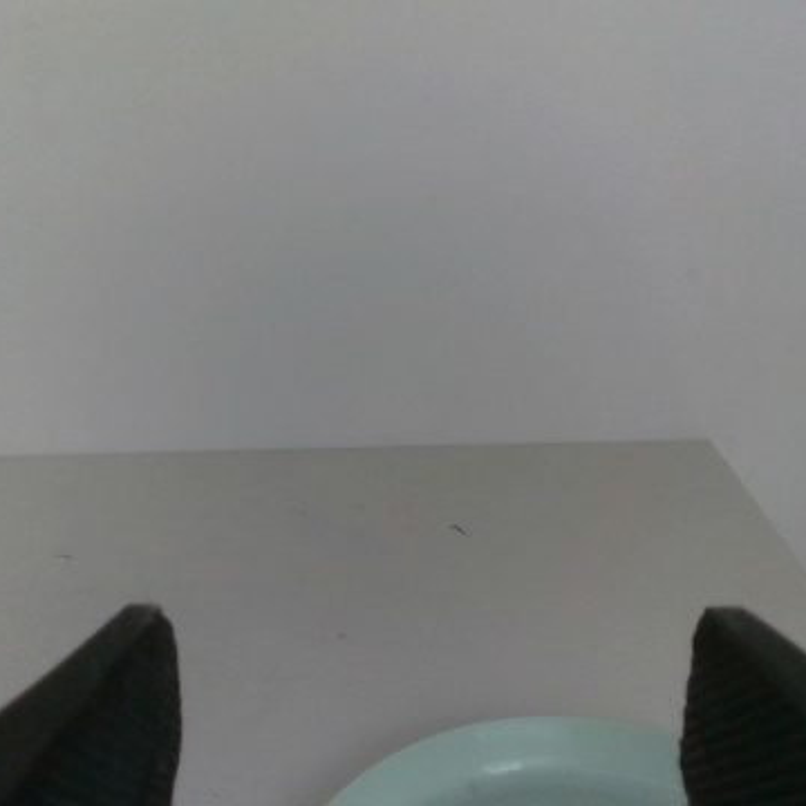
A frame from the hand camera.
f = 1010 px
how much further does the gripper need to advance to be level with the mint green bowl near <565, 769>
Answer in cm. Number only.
19.7
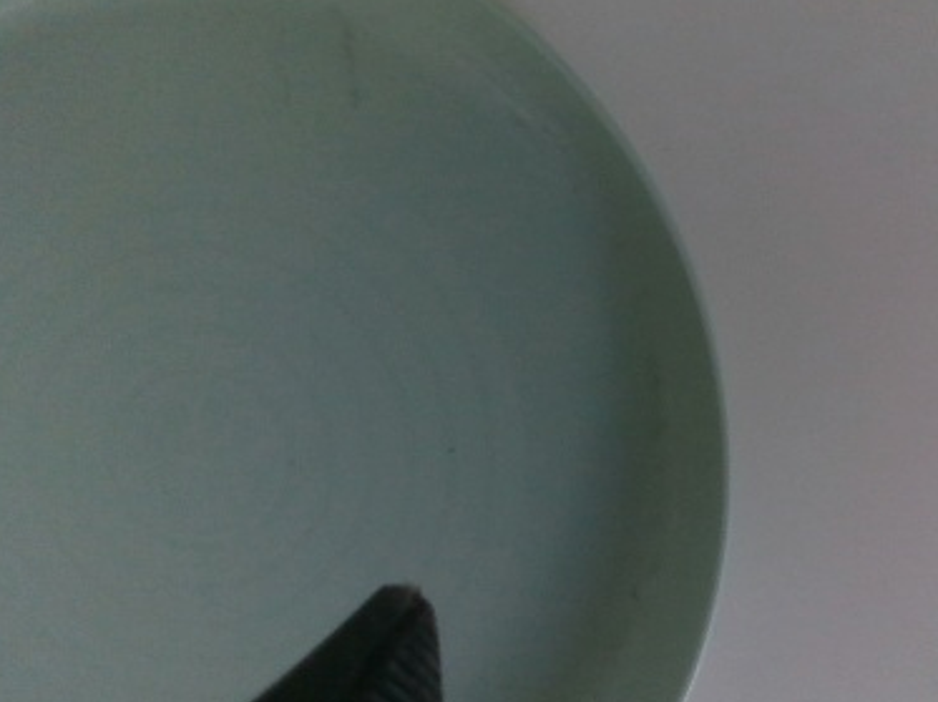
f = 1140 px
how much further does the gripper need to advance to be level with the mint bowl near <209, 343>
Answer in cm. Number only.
8.5
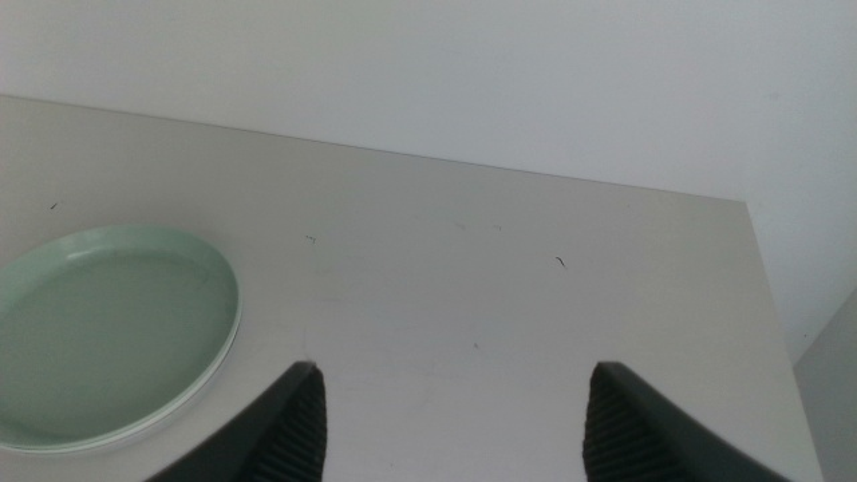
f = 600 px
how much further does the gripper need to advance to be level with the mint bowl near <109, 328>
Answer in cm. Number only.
28.8
